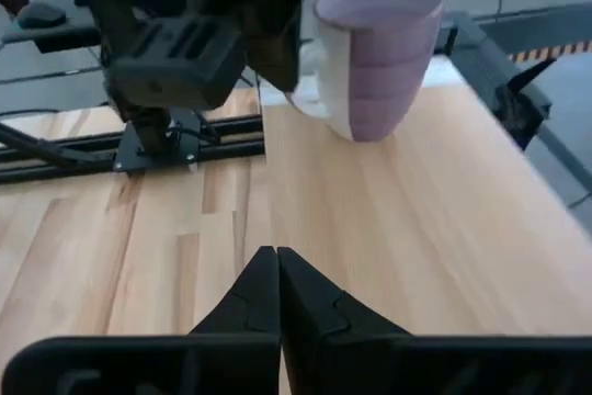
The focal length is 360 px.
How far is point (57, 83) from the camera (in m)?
2.533
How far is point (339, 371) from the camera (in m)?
0.056
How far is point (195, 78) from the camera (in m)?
0.137
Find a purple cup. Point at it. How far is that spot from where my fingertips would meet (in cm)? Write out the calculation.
Where the fingertips would meet: pixel (281, 260), depth: about 10.9 cm
Purple cup: pixel (378, 71), depth: about 24.3 cm
Ahead = object depth - fingertip depth = 24.3 - 10.9 = 13.4 cm
Right of the fingertips: about 8.0 cm
Down from the fingertips: about -10.6 cm
Distance = sqrt(ahead^2 + right^2 + down^2) = sqrt(13.4^2 + 8.0^2 + (-10.6)^2) = 18.9 cm
